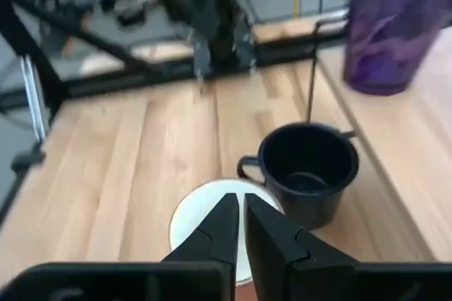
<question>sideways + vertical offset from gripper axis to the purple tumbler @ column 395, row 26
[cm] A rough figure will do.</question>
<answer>Right: 12 cm, up: 7 cm.</answer>
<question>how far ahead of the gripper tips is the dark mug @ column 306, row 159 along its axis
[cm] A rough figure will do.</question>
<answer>24 cm.</answer>
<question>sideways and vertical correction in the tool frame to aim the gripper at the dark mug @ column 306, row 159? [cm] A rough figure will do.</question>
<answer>Right: 10 cm, down: 8 cm.</answer>
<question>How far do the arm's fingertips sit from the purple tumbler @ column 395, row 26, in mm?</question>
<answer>194 mm.</answer>
